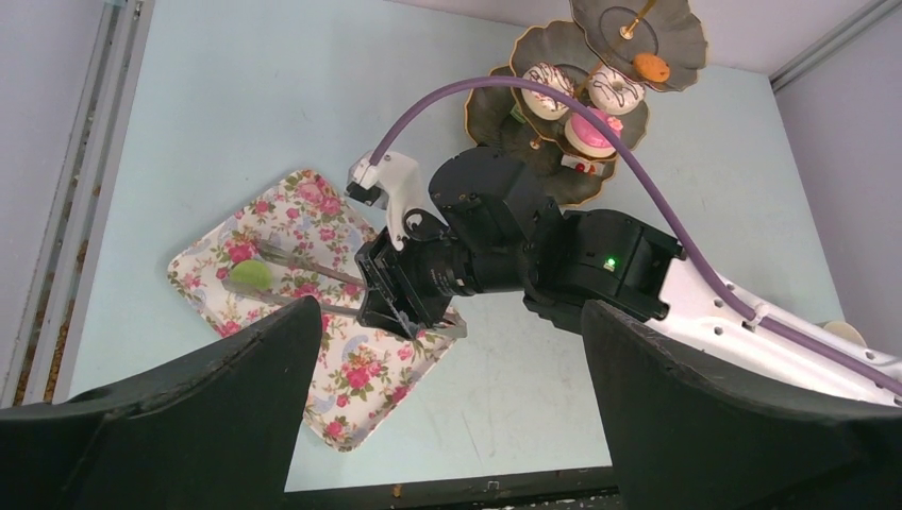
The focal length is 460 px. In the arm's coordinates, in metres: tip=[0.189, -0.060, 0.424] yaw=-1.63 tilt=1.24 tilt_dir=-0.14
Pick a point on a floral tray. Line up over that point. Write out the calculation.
Floral tray: at (370, 366)
Spot straight below the gripper: (362, 388)
Offset right in the image ≈ 0.007 m
Offset up in the image ≈ 0.026 m
Image right, in the arm's axes = (cos(yaw), sin(yaw)) = (cos(-1.63), sin(-1.63)) = (-0.059, -0.998)
Image up, in the arm's axes = (-sin(yaw), cos(yaw)) = (0.998, -0.059)
Move = offset right · image right + offset up · image up = 0.007 · (-0.059, -0.998) + 0.026 · (0.998, -0.059) = (0.026, -0.009) m
Goal = tip + move = (0.189, -0.060) + (0.026, -0.009) = (0.215, -0.069) m
Length of the move = √(0.026² + (-0.009)²) = 0.028 m
Lined up before the move (within 0.02 m)? 0.028 ≥ 0.02, so no
